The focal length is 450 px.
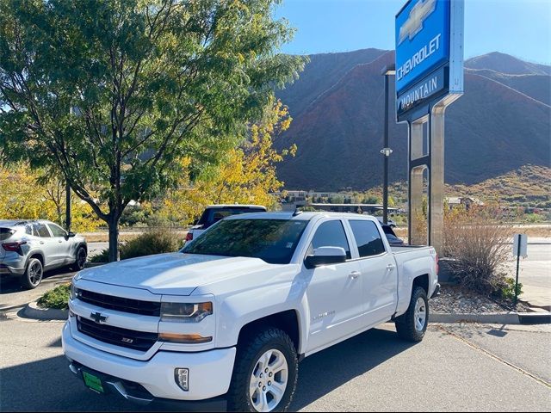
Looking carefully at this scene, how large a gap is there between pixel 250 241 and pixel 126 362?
184cm

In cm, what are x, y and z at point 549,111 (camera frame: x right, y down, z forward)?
(4798, -1664, 7825)

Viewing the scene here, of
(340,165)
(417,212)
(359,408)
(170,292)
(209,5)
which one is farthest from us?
(340,165)

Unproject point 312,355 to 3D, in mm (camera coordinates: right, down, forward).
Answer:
(471, 1879, 5625)

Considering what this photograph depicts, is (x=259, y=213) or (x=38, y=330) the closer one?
(x=259, y=213)

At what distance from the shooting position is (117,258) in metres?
9.59

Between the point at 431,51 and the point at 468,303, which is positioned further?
the point at 431,51

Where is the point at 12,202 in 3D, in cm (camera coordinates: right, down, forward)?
(-994, -15, 1691)

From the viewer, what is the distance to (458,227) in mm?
9953

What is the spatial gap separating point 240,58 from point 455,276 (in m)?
6.23

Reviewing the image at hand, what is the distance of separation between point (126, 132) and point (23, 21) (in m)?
2.57

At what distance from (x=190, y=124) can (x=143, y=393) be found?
6161 mm

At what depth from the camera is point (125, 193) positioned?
8.29 meters

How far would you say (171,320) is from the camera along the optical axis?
333 cm

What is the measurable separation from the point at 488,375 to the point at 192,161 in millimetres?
6685

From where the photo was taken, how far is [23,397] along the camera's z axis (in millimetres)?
4246

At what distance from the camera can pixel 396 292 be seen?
5730mm

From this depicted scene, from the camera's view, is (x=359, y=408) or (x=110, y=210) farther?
(x=110, y=210)

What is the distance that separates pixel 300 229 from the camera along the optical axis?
15.3 ft

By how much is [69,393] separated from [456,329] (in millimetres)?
5643

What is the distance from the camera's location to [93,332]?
3814mm

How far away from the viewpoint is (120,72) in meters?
8.32

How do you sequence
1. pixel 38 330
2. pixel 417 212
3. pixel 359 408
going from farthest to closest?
pixel 417 212 > pixel 38 330 > pixel 359 408
